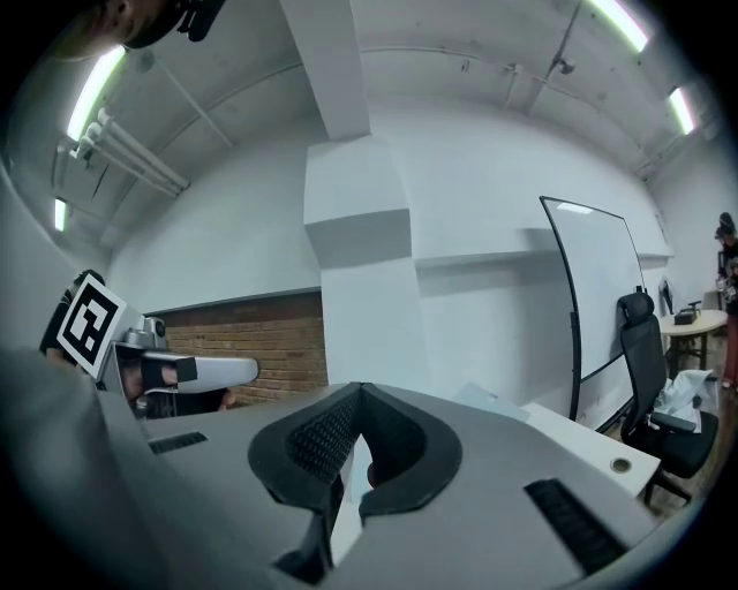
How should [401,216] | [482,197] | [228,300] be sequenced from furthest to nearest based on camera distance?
[228,300], [482,197], [401,216]

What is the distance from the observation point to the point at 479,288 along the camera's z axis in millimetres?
853

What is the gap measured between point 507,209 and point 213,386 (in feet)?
4.075

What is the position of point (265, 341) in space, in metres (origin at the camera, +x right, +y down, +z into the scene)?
(-0.607, 0.271, 0.944)

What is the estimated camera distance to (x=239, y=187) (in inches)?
40.18

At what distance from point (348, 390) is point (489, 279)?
1.035 m

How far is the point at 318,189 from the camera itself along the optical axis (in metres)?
0.660

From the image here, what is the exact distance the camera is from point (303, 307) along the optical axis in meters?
0.950

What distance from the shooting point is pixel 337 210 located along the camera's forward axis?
62.9 cm

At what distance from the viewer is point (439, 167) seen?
832 millimetres

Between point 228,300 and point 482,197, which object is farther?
point 228,300

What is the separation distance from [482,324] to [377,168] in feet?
2.996

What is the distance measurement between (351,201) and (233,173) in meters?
1.322

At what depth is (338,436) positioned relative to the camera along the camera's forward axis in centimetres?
7.8

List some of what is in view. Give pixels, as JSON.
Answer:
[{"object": "table", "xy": [588, 444]}]

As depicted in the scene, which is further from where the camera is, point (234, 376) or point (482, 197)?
point (482, 197)

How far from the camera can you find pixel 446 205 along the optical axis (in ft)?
2.570

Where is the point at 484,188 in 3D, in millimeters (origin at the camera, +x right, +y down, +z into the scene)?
(664, -611, 783)
